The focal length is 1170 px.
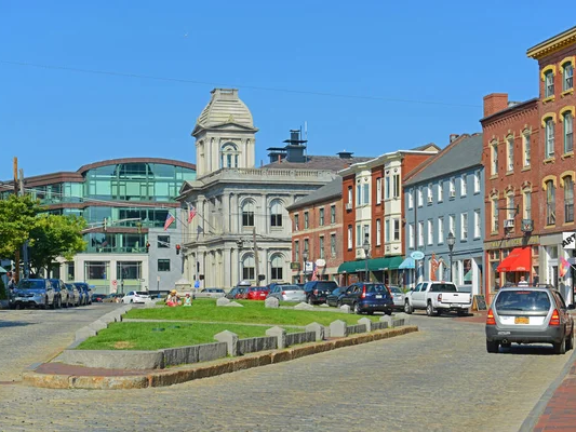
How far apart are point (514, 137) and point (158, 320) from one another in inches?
1347

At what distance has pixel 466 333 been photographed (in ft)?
127

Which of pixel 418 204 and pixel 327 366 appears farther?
pixel 418 204

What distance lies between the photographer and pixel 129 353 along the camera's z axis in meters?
19.1

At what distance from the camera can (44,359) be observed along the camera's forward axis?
76.7 feet

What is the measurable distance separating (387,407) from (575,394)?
282cm

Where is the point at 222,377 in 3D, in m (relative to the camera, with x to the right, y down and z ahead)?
(-1.16, 2.85, 20.56)

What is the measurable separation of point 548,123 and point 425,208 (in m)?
18.2

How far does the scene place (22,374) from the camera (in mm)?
19282

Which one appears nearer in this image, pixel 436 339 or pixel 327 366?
pixel 327 366

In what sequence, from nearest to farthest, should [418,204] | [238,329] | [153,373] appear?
[153,373], [238,329], [418,204]

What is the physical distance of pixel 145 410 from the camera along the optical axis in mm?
15067

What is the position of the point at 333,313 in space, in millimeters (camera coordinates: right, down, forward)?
(1673, 3604, 42922)

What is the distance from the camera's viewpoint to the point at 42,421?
13727mm

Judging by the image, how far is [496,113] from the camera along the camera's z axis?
219ft

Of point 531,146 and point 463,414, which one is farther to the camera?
point 531,146

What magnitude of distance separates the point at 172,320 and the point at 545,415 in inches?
902

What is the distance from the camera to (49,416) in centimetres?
1427

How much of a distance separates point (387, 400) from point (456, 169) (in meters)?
56.8

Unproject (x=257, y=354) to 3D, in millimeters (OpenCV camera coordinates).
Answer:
(-611, 2806, 23555)

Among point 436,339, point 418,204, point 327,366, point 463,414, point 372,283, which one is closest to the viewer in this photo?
point 463,414

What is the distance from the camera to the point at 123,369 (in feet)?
61.9

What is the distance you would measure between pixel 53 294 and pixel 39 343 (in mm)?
34367
